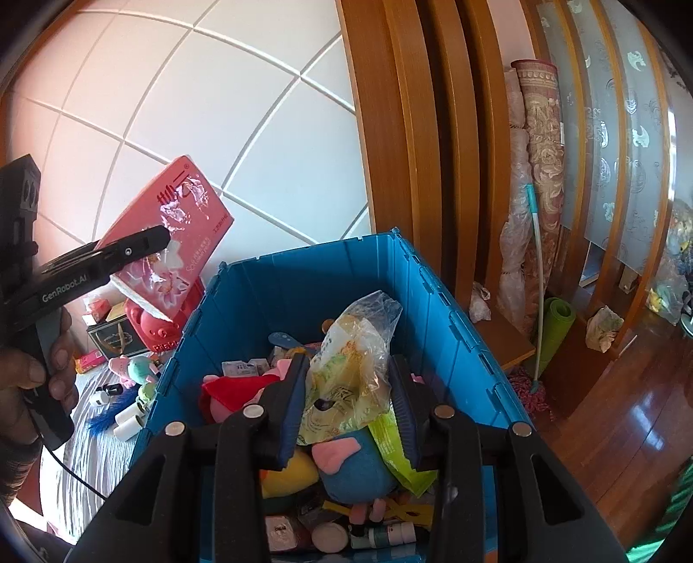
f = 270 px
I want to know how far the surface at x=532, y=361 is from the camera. 43 in
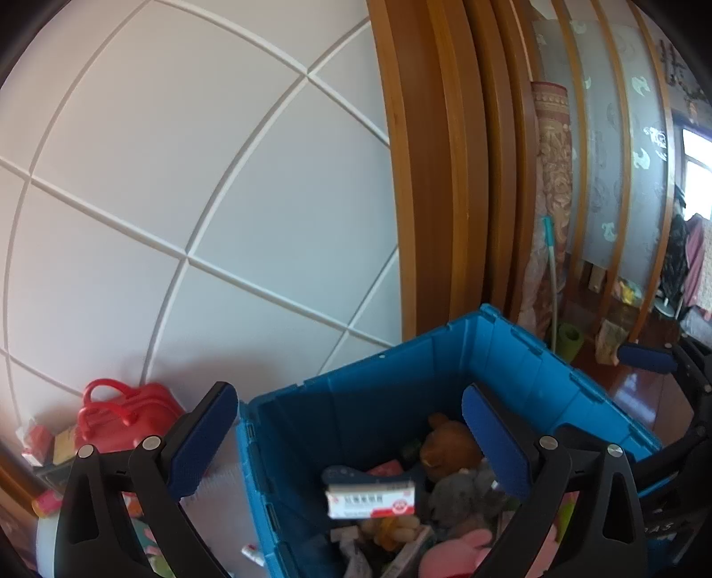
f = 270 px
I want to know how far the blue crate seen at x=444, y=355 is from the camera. 17 in
